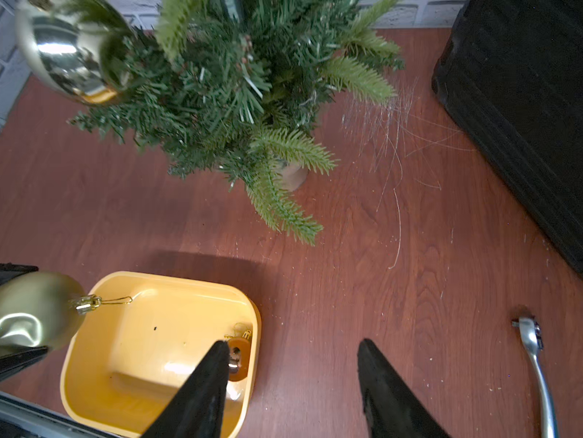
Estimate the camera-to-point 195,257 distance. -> Roughly 396 mm
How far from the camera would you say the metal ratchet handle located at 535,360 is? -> Roughly 286 mm
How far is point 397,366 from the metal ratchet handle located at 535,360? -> Roughly 154 mm
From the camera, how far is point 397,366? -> Roughly 318 mm
